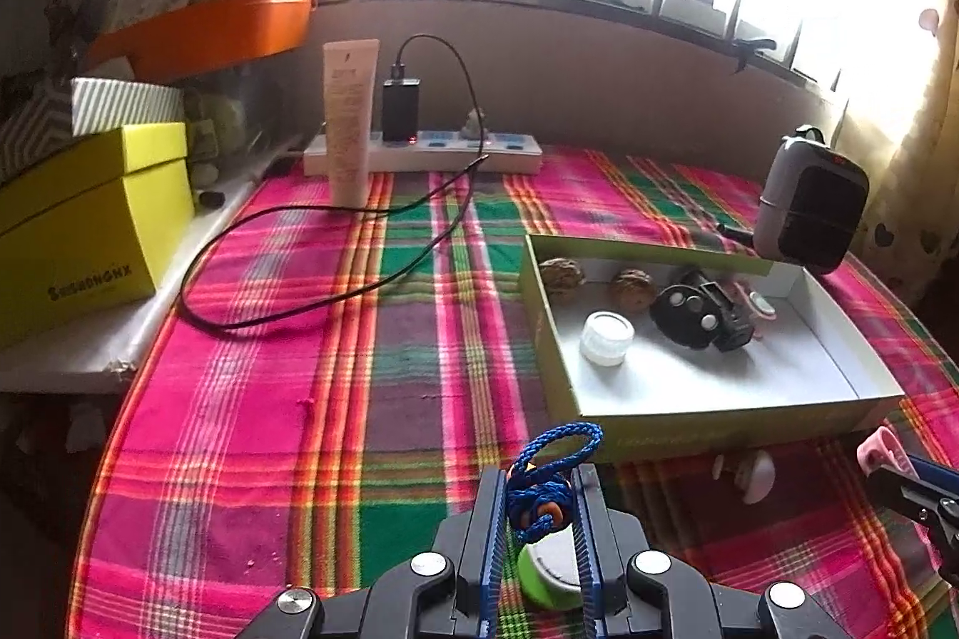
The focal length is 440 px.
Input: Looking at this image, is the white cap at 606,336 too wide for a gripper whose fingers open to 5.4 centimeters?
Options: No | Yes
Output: No
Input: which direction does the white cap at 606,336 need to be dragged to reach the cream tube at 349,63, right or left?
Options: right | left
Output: left
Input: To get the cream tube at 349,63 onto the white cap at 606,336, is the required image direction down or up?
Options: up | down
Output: down
